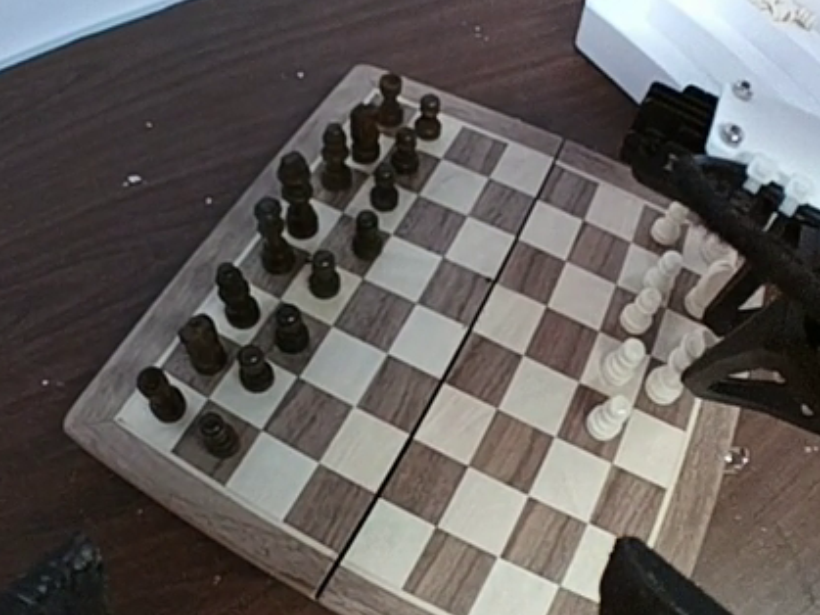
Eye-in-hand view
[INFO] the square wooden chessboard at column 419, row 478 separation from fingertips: 7.3 inches.
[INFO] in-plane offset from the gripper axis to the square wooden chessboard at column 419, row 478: Right by 1.1 inches / down by 4.7 inches.
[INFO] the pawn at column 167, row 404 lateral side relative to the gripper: Left.
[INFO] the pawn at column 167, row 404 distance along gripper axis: 6.3 inches.
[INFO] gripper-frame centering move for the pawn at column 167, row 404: Left by 3.3 inches / down by 3.8 inches.
